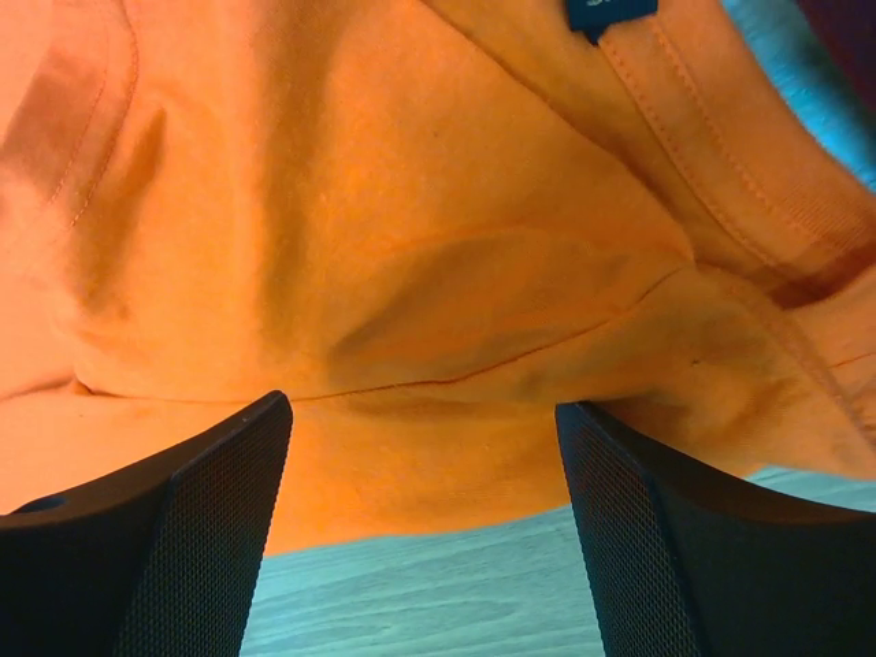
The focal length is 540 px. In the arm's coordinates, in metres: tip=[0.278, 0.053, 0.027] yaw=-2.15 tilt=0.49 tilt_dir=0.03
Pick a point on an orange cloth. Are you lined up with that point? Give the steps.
Orange cloth: at (440, 219)
Going straight down, the gripper lands at: (430, 384)
Error right in the image ~ 0.003 m
Error up in the image ~ 0.049 m
Image right, in the arm's axes = (cos(yaw), sin(yaw)) = (cos(-2.15), sin(-2.15)) = (-0.547, -0.837)
Image up, in the arm's axes = (-sin(yaw), cos(yaw)) = (0.837, -0.547)
Move = error right * image right + error up * image up = 0.003 * (-0.547, -0.837) + 0.049 * (0.837, -0.547) = (0.039, -0.029) m
Target = tip + move = (0.278, 0.053) + (0.039, -0.029) = (0.317, 0.024) m
Distance to move = sqrt(0.039**2 + (-0.029)**2) = 0.049 m
Lined up (within 0.02 m)? 0.049 >= 0.02, so no
